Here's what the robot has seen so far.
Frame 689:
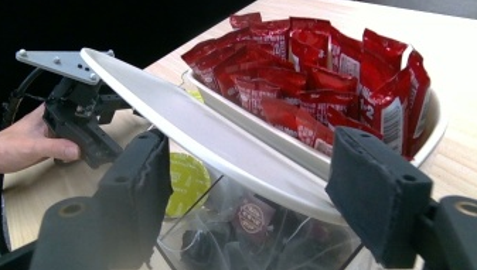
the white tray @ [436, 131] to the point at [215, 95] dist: 0.113 m
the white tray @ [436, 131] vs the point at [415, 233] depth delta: 0.064 m
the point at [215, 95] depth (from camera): 0.185 m
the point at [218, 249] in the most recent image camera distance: 0.171 m
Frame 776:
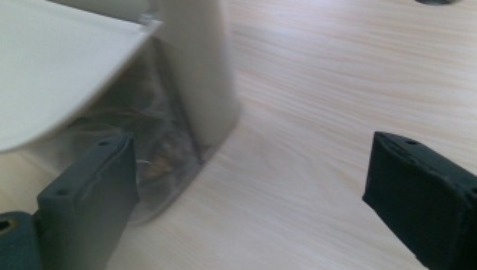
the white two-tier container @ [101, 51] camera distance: 0.139 m
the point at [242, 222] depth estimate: 0.204 m
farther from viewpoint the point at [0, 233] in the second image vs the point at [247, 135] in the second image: the point at [247, 135] in the second image
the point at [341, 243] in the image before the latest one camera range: 0.146 m
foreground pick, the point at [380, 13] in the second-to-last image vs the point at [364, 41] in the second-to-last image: the point at [364, 41] in the second-to-last image
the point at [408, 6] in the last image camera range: 0.330 m
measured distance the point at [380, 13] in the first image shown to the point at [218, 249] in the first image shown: 0.460 m
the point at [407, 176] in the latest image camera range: 0.083 m
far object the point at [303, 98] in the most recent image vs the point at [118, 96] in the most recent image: the point at [303, 98] in the most recent image
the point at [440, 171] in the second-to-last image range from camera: 0.272 m
